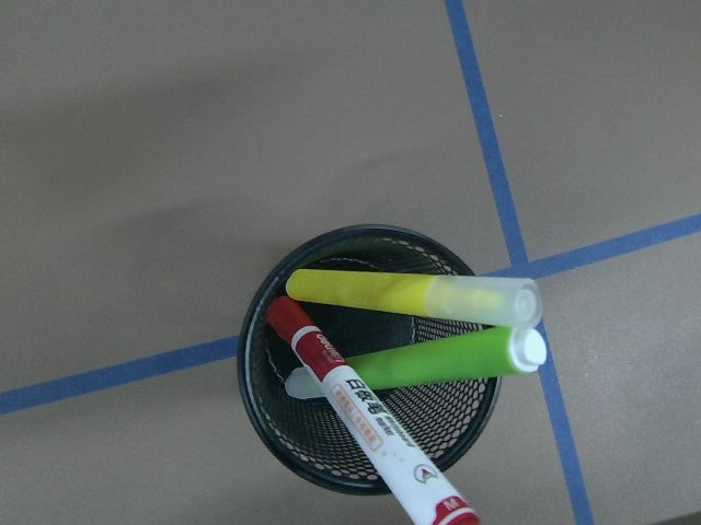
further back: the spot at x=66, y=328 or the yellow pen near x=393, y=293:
spot at x=66, y=328
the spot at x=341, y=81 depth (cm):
27.0
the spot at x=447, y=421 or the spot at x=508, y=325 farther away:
spot at x=447, y=421
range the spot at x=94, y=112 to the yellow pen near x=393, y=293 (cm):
18.0
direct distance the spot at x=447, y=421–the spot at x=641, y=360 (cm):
16.0
